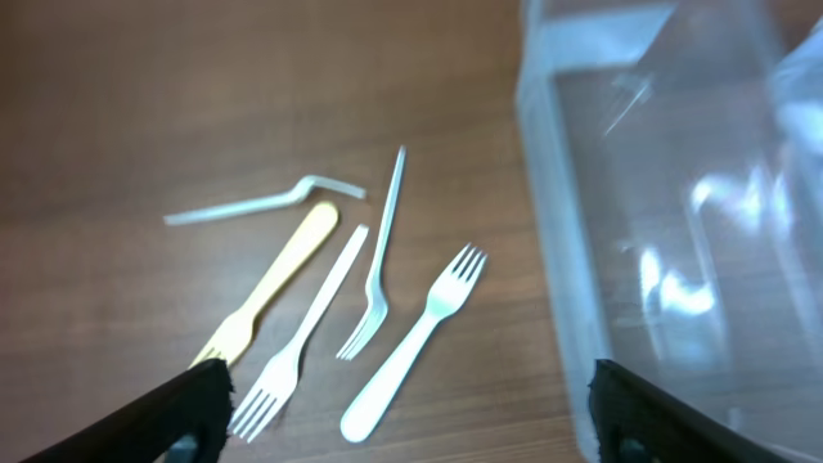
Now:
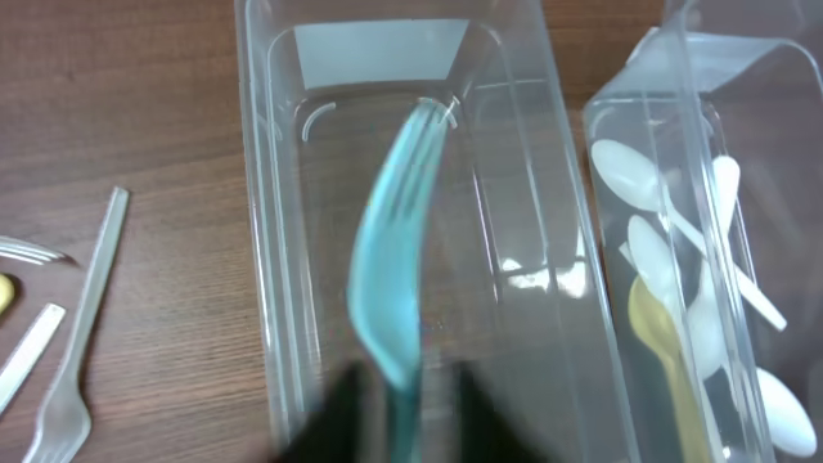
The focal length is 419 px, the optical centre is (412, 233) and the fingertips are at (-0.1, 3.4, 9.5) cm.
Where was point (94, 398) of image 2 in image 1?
[390, 291]
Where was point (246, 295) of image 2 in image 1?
[501, 226]
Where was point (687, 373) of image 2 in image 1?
out of view
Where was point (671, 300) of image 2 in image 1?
out of view
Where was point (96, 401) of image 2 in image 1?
[391, 294]
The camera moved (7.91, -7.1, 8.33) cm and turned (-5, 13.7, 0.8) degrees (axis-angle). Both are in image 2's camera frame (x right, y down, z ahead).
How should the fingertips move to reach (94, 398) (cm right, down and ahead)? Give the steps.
In image 1: (390, 291)
Lens distortion: small
Corrected for the turn = (390, 291) rotated by (5, -13.7, -0.8) degrees = (287, 257)
Parallax in x = 287 - 94 = 193 px
Pixels from centre = 287 - 412 = -125 px
Depth = (focal length · move right - pixels from centre · move ahead) / parallax = (419 · 7.91 - (-125) · 8.33) / 193 = (3314.29 - (-1041.25)) / 193 = 4355.54 / 193 = 22.6 cm
Right of the camera ≈ -17.4 cm
Down from the camera ≈ 9.0 cm
From the fingertips = (right, down, depth) - fingertips = (-17.4, 9.0, 22.6) - (-0.1, 3.4, 9.5) = (-17.3, 5.6, 13.1) cm
Is that point where the fingertips would close? no
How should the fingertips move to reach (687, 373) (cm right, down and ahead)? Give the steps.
In image 1: out of view, so can't triangulate
Estimated depth ≈ 25.9 cm
Right of the camera ≈ 17.2 cm
Down from the camera ≈ 8.8 cm
From the fingertips = (right, down, depth) - fingertips = (17.2, 8.8, 25.9) - (-0.1, 3.4, 9.5) = (17.3, 5.4, 16.4) cm
Is that point where the fingertips would close? no
